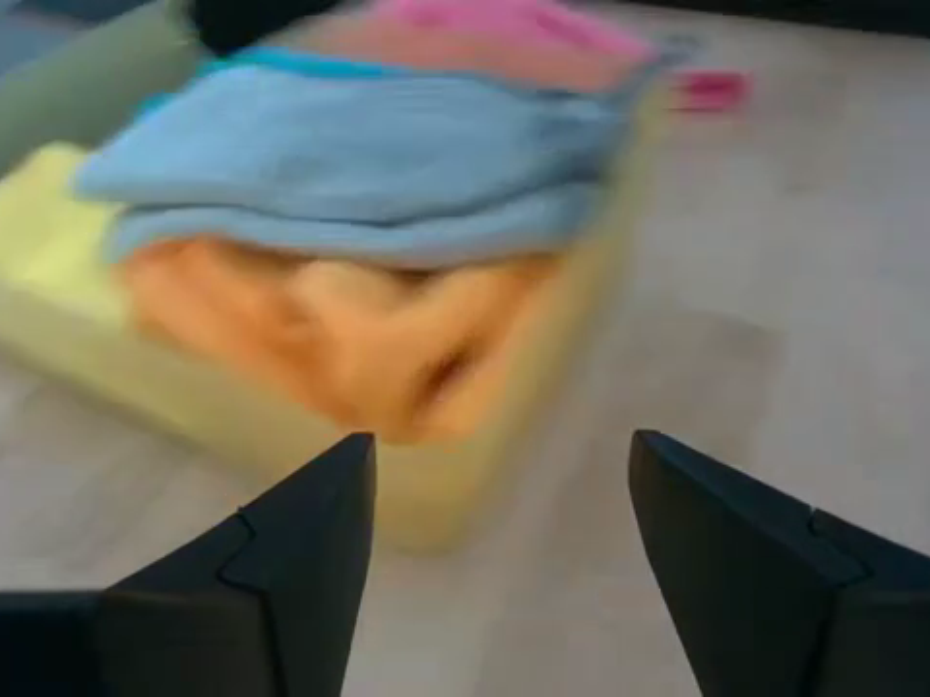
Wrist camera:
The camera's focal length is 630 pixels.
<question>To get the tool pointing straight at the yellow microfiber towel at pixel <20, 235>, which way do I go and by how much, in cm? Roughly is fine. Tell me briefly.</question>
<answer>17 centimeters left and 2 centimeters up.</answer>
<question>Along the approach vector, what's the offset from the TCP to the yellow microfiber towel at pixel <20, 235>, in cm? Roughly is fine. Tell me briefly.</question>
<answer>14 centimeters forward.</answer>
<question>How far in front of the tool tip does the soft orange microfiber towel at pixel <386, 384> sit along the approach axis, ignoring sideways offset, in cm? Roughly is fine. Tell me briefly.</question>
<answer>5 centimeters along the approach axis.</answer>
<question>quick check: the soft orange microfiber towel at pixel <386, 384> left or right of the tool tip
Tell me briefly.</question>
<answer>Left, judging by the image.</answer>
